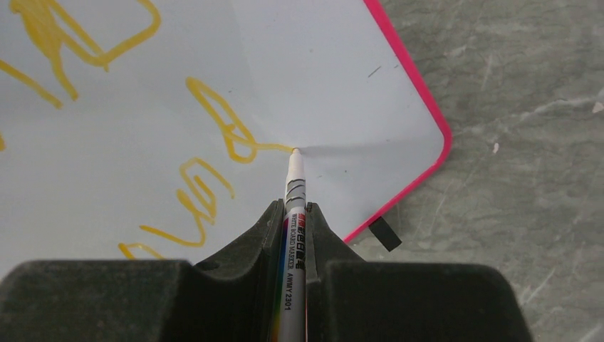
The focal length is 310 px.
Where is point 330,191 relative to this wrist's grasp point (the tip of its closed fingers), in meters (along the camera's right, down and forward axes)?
(0.020, -0.005, 0.042)

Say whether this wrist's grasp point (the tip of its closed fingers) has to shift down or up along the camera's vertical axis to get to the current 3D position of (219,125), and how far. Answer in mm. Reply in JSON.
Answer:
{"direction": "up", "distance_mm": 42}

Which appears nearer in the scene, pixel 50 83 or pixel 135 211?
pixel 50 83

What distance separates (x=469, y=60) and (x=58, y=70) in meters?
0.272

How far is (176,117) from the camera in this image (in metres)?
0.160

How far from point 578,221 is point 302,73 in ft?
0.759

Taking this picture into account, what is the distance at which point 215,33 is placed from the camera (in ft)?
0.482

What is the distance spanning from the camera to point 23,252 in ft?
0.586

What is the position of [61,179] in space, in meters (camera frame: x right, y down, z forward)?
(-0.132, 0.005, 0.164)

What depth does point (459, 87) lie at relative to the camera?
0.819ft

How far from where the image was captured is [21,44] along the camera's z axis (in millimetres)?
138

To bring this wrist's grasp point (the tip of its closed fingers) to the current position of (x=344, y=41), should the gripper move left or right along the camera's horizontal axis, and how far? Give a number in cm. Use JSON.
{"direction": "right", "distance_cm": 2.4}

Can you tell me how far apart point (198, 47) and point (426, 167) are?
147 millimetres

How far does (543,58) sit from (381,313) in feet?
0.941

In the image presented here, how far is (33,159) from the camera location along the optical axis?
0.158m

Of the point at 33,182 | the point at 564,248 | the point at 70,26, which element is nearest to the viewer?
the point at 70,26

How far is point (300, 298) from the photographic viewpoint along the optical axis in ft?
0.295

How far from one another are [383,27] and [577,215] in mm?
206

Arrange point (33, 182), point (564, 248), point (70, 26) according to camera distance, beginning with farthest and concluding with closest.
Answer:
1. point (564, 248)
2. point (33, 182)
3. point (70, 26)

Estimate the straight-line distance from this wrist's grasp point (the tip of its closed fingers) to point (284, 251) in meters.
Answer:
0.043

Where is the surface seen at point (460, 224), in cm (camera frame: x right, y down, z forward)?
(12.2, 4.4, 24.6)

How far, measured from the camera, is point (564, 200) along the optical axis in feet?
0.752

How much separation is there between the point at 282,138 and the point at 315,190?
0.039 metres

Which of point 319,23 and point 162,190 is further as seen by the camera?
point 162,190

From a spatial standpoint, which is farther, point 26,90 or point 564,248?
point 564,248

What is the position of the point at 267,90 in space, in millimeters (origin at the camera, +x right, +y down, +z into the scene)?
(-21, -41, 161)

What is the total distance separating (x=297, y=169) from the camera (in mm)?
159
